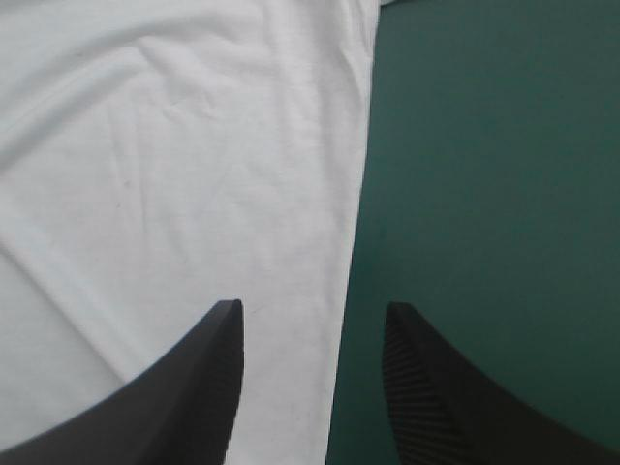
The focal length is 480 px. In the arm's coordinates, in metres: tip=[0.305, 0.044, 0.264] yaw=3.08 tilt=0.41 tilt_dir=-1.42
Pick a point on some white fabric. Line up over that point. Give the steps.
White fabric: pixel (184, 138)
Spot straight below the gripper: (333, 272)
Error right in the image: about -0.098 m
Error up in the image: about 0.082 m
Image right, in the arm's axes = (cos(yaw), sin(yaw)) = (cos(3.08), sin(3.08)) = (-0.998, 0.062)
Image up, in the arm's axes = (-sin(yaw), cos(yaw)) = (-0.062, -0.998)
Move = error right * image right + error up * image up = -0.098 * (-0.998, 0.062) + 0.082 * (-0.062, -0.998) = (0.093, -0.088) m
Target = tip + move = (0.305, 0.044) + (0.093, -0.088) = (0.398, -0.044) m
Length of the move = sqrt(0.093^2 + (-0.088)^2) = 0.128 m
Already lined up (within 0.02 m)? 0.128 >= 0.02, so no
